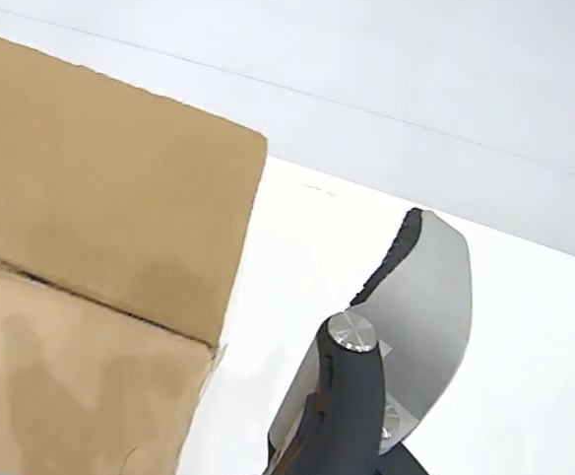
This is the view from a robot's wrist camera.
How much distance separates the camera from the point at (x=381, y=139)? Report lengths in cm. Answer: The point at (x=381, y=139) sits about 135.0 centimeters away.
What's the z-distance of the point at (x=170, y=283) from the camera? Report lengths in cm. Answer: Around 20.7 centimeters.
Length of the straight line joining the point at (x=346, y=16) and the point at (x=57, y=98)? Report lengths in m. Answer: Approximately 1.407 meters.
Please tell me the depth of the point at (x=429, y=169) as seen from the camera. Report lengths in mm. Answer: Close to 1365 millimeters.
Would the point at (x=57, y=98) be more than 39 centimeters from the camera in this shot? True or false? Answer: false
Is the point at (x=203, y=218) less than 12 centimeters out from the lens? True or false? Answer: false
